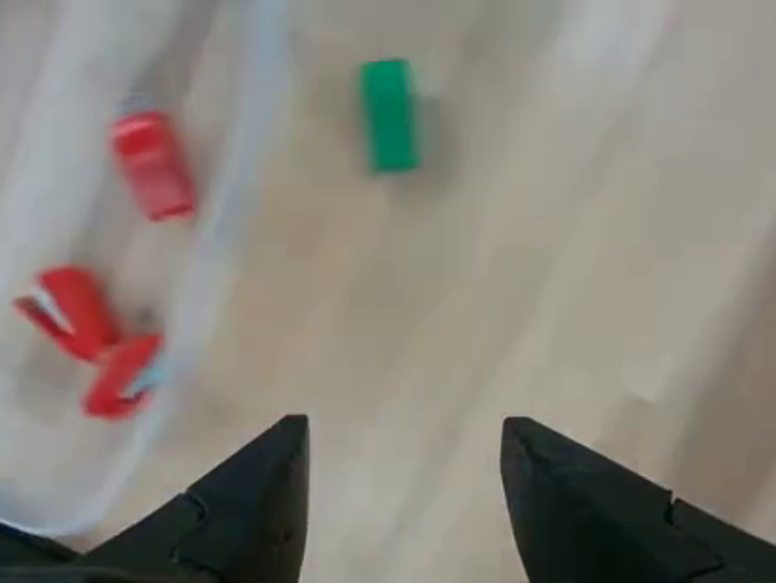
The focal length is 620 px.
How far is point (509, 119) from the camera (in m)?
0.234
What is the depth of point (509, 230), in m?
0.241
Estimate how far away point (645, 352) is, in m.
0.245
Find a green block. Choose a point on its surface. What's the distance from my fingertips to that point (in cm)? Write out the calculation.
Where the fingertips would meet: at (409, 458), depth ~ 11.0 cm
Green block: at (388, 96), depth ~ 21.6 cm
Ahead = object depth - fingertip depth = 21.6 - 11.0 = 10.6 cm
Right of the fingertips ~ 0.3 cm
Down from the fingertips ~ -10.8 cm
Straight-line distance = sqrt(ahead**2 + right**2 + down**2) = sqrt(10.6**2 + 0.3**2 + (-10.8)**2) = 15.1 cm
